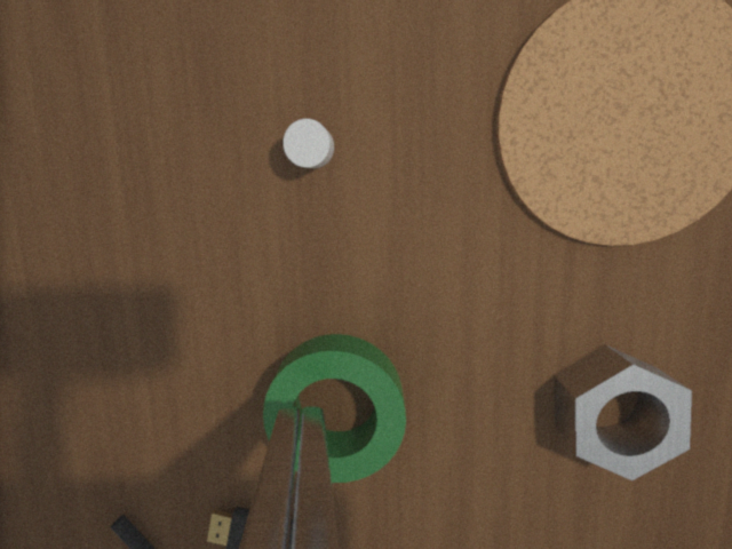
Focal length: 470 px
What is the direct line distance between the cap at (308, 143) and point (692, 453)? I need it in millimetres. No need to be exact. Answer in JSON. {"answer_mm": 192}
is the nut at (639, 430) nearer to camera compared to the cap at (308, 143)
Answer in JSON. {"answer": false}
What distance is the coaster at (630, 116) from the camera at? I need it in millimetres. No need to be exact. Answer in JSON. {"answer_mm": 164}
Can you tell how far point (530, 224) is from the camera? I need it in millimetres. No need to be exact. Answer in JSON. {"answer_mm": 176}
